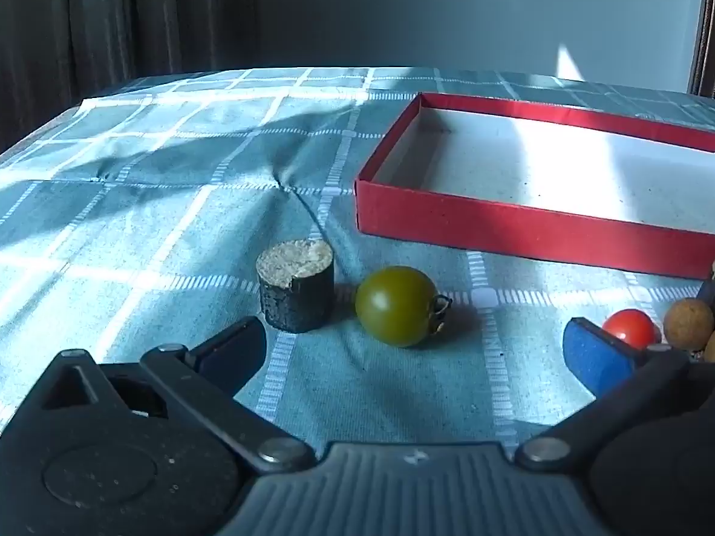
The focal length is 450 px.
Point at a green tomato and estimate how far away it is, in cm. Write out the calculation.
Pixel: (398, 307)
Opposite edges: (371, 275), (426, 336)
Apparent size = sqrt((426 - 371)^2 + (336 - 275)^2) = 82 px
Real size: about 3.4 cm
Depth = focal length * real size / apparent size = 450 * 3.4 / 82 = 18.7 cm
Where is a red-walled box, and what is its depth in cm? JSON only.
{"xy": [516, 178], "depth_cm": 32.5}
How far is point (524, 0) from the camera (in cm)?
101.3
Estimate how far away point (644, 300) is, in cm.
21.6
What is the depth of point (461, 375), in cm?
17.6
